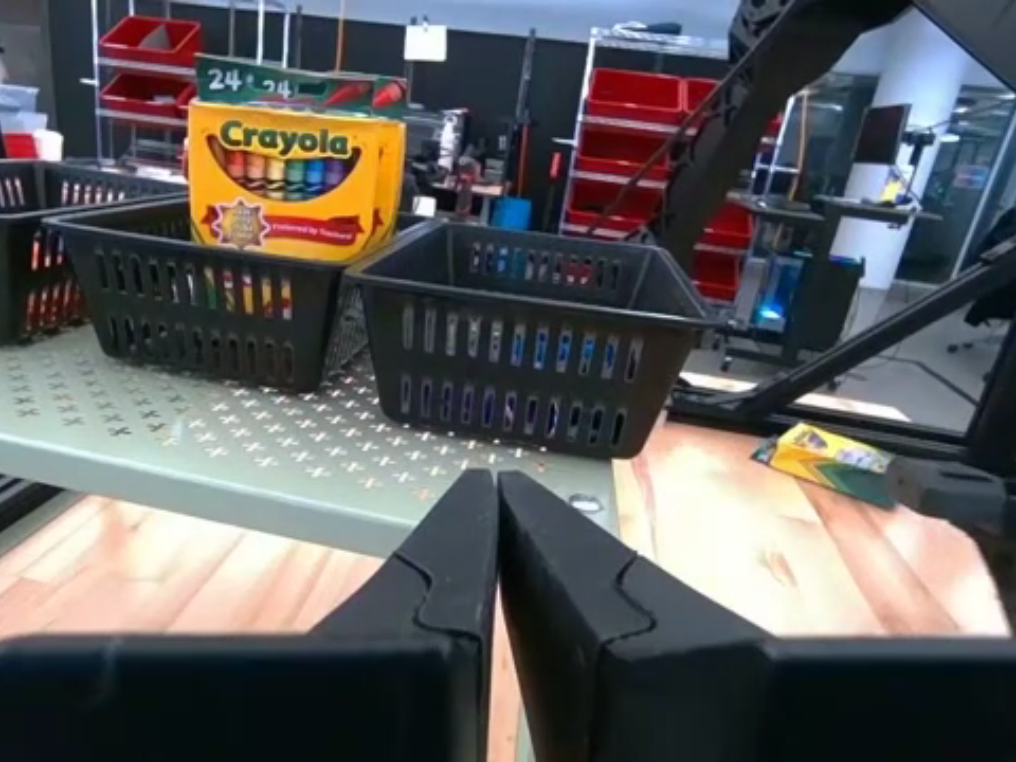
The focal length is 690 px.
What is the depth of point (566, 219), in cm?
408.6
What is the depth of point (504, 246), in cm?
34.2
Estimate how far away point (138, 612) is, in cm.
35.3
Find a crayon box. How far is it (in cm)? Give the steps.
Position in the image: (295, 170)
Endpoints: (190, 173), (398, 192)
Size in the image = √((398 - 190)² + (192 - 173)²) = 209 px
Real size ≈ 8.8 cm
Distance = focal length × real size / size in the image = 690 × 8.8 / 209 = 29.1 cm
